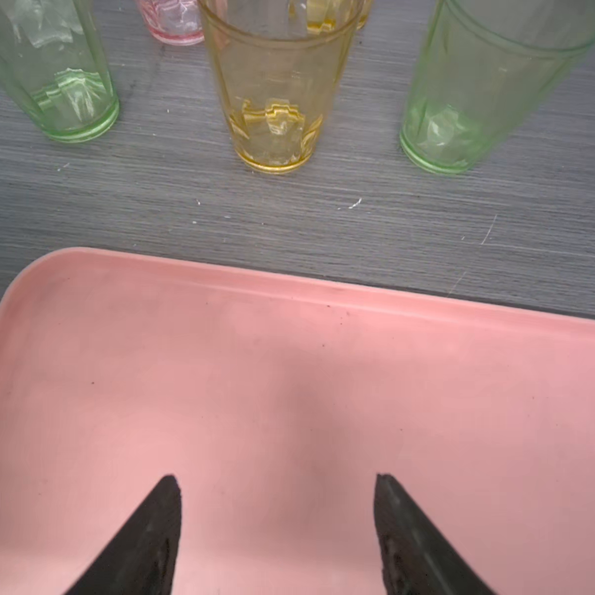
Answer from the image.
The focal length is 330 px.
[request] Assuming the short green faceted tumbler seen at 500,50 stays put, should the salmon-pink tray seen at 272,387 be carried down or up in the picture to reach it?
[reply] up
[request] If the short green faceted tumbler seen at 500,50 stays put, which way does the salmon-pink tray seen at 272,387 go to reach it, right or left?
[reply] right
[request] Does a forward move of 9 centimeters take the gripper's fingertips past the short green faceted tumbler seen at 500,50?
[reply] no
